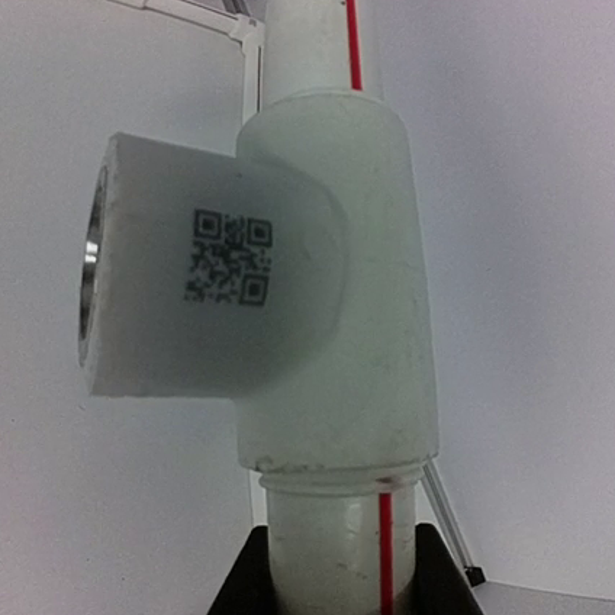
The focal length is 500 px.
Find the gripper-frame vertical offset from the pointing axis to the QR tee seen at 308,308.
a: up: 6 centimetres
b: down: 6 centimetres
a
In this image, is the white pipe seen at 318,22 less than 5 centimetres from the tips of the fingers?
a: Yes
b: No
b
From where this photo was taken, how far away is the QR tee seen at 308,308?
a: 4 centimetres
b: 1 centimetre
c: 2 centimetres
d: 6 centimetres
d
